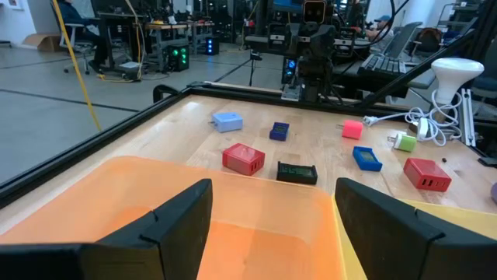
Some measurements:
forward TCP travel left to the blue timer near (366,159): 31.5 centimetres
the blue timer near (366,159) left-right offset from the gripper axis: 19.7 centimetres right
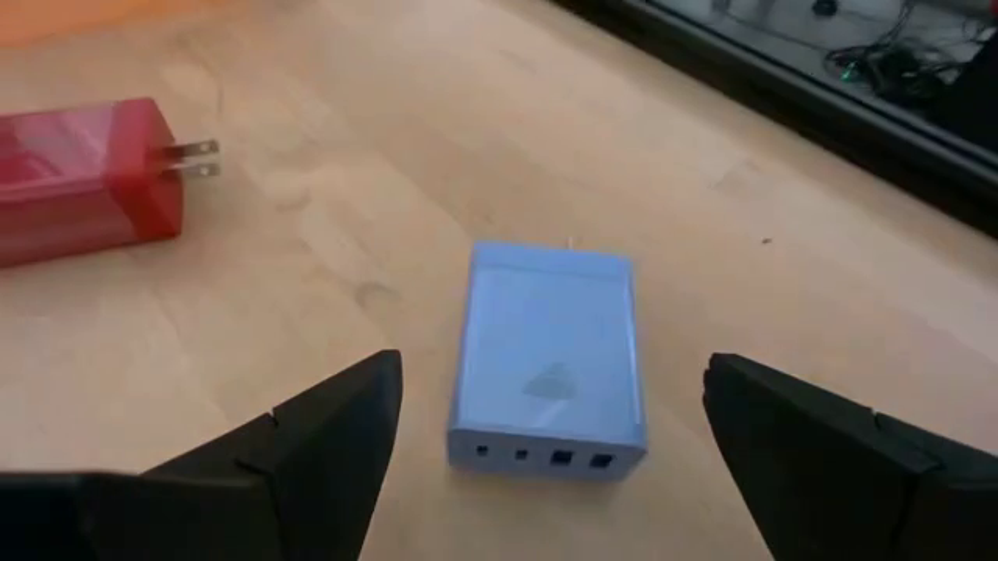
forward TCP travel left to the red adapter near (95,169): 6.4 centimetres
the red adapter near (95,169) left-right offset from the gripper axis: 13.8 centimetres left
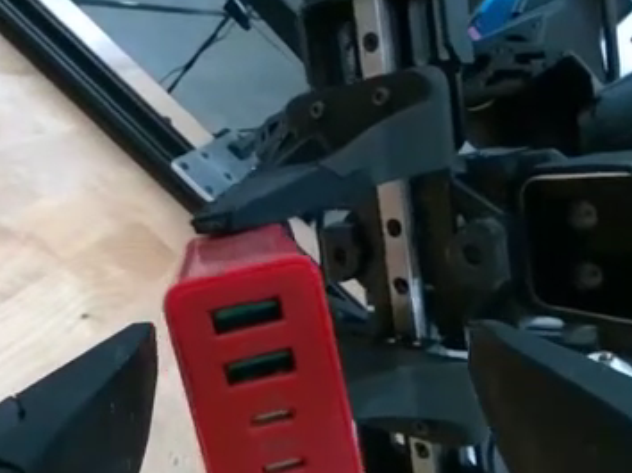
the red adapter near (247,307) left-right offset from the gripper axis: 1.2 centimetres left
